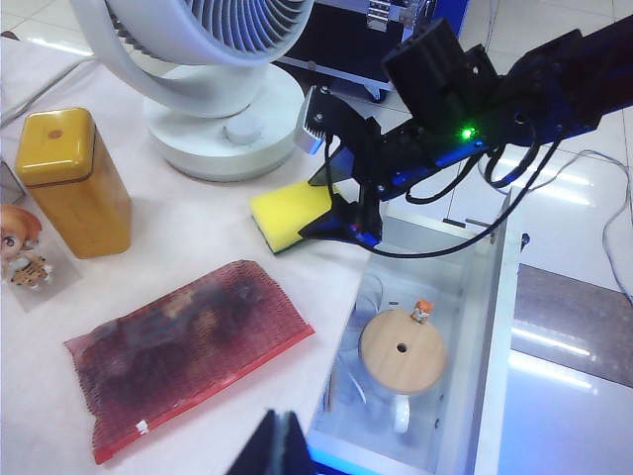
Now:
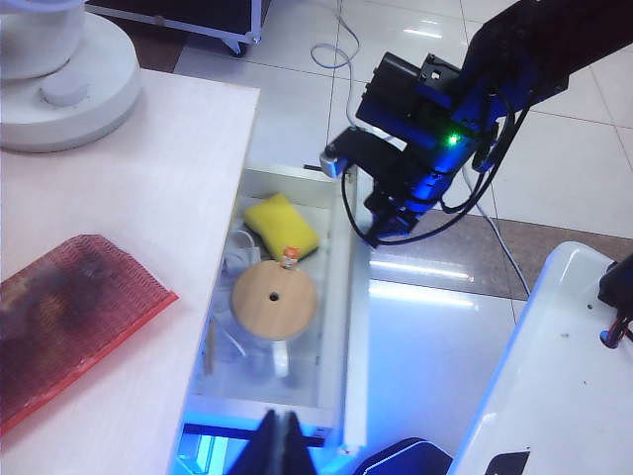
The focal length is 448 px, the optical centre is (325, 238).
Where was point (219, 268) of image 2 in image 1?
[350, 309]
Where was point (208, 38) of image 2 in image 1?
[352, 84]
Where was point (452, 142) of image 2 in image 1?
moved
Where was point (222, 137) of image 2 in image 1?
hidden
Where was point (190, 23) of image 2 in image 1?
[338, 69]
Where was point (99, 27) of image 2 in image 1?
[276, 77]
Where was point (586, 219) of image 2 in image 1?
out of view
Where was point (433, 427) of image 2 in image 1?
out of view
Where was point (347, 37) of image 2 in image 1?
hidden
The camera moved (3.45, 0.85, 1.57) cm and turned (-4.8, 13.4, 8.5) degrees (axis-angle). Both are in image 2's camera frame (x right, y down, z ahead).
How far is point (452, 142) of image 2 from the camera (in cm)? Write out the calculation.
Same point in image 1: it moved, so can't triangulate
Depth by eye: about 39.0 cm
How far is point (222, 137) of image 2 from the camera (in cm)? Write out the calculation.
Same point in image 1: hidden, so can't triangulate
Depth by eye: about 54.9 cm
